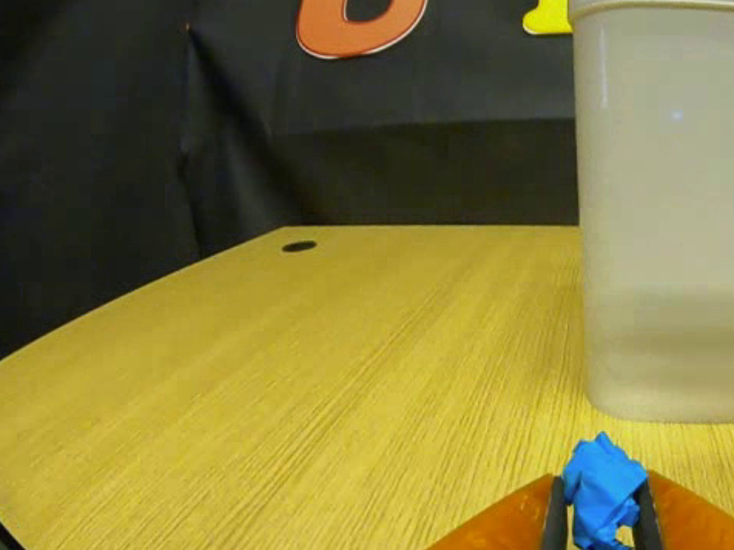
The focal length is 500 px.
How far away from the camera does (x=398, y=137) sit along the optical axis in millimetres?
779

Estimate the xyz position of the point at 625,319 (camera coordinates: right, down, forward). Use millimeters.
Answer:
(122, 25, 210)

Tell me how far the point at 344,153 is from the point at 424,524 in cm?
73.5

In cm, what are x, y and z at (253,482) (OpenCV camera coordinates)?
(-7.1, 11.6, 23.6)

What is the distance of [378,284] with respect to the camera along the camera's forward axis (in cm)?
51.1

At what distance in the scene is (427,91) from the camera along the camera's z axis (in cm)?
74.9

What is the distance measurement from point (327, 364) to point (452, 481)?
159 mm

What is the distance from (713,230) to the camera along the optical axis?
6.74 inches

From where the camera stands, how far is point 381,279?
0.53 metres

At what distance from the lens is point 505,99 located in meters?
0.69

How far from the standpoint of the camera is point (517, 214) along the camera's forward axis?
72.8cm

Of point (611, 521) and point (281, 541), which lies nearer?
point (611, 521)

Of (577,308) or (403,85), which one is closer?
(577,308)

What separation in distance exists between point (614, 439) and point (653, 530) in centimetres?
14.2

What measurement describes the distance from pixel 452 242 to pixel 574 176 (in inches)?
8.77

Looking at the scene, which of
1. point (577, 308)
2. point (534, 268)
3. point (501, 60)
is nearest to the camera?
point (577, 308)

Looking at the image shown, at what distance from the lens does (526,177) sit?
70.4 cm

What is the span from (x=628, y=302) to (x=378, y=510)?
16.4 centimetres

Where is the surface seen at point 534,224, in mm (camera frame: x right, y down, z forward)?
(253, -90, 717)

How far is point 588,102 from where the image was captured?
0.630 ft

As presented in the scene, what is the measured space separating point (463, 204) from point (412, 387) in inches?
20.37

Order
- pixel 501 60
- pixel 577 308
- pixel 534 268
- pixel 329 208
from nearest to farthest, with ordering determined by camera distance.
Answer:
pixel 577 308 < pixel 534 268 < pixel 501 60 < pixel 329 208

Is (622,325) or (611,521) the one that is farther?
(622,325)
